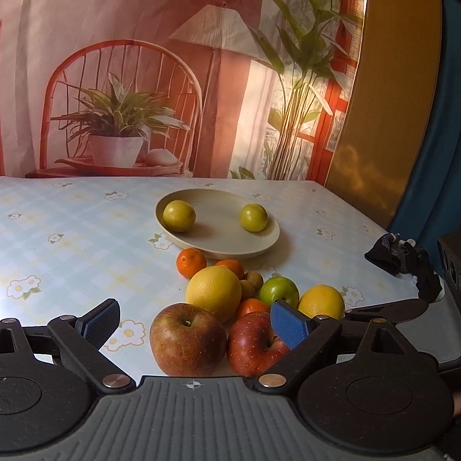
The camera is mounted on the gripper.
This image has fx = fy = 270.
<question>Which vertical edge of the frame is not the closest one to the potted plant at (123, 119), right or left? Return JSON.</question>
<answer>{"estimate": "right"}</answer>
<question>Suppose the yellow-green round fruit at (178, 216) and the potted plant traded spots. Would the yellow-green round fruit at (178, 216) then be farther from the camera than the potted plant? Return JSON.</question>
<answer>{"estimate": "yes"}</answer>
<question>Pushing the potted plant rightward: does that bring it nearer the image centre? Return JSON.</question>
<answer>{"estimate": "yes"}</answer>
